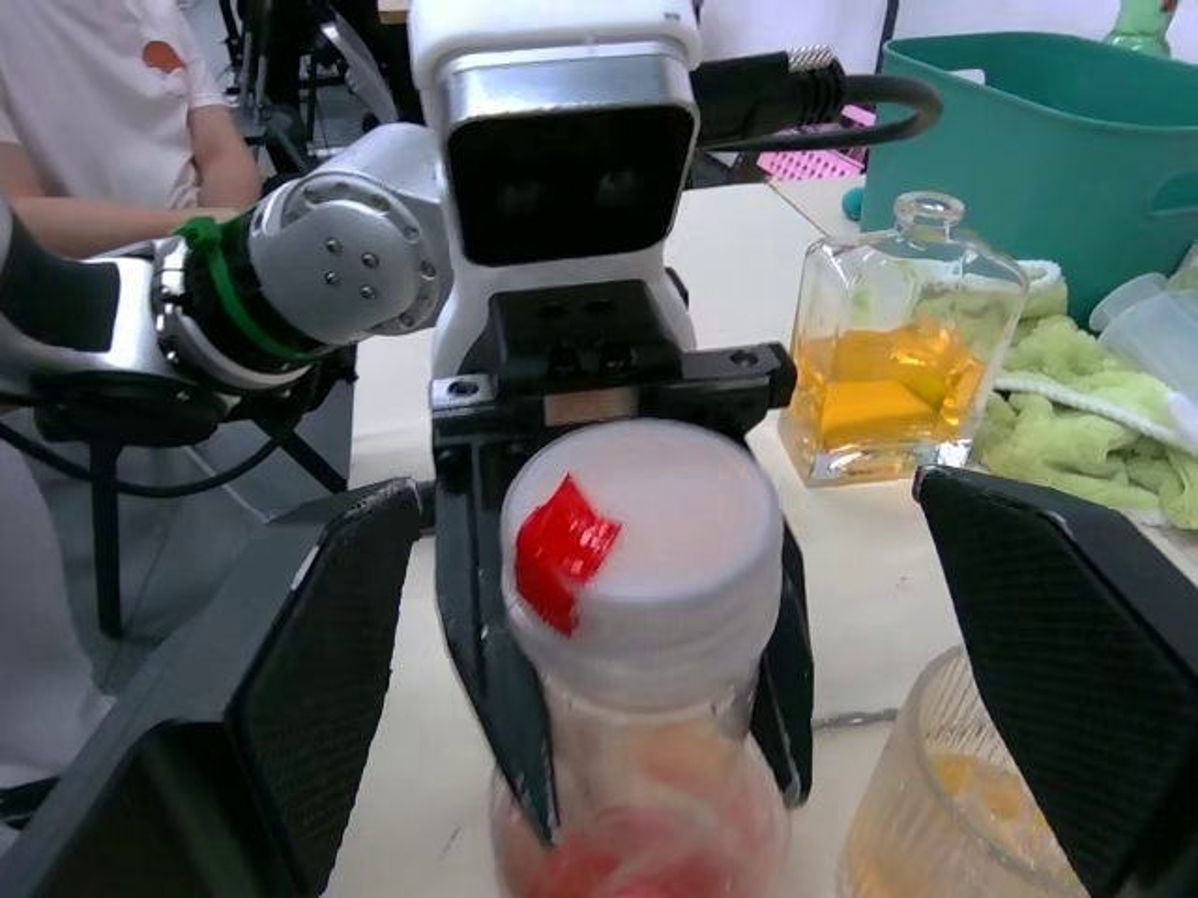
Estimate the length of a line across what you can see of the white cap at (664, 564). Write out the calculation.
Real span ≈ 3.6 cm
Endpoints: (504, 564), (779, 564)
Apparent span = 779 - 504 = 275 px
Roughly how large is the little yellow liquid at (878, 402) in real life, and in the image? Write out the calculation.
Real span ≈ 9.7 cm
Endpoints: (782, 417), (978, 388)
Apparent span = √((978 - 782)² + (417 - 388)²) = 198 px
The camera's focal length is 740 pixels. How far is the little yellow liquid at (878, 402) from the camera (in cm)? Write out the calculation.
Depth = focal length × real span / apparent span = 740 × 9.7 / 198 = 36.3 cm
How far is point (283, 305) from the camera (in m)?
0.252
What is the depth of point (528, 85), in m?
0.102
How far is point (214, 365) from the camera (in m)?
0.270
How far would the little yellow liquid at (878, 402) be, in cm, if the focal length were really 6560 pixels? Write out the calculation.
Depth = focal length × real span / apparent span = 6560 × 9.7 / 198 = 321.4 cm
